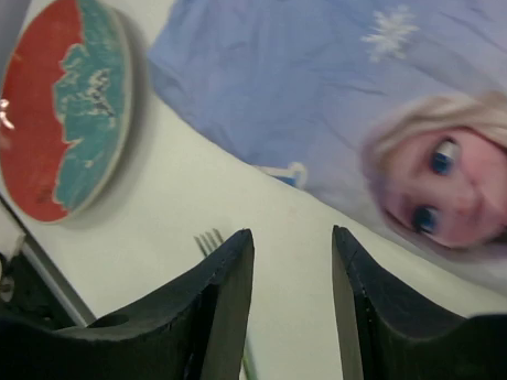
1. What's the camera's distance to the fork?
31.7cm
2. To get my fingers lined up with the fork, which way and how far do I move sideways?
left: 6.4cm
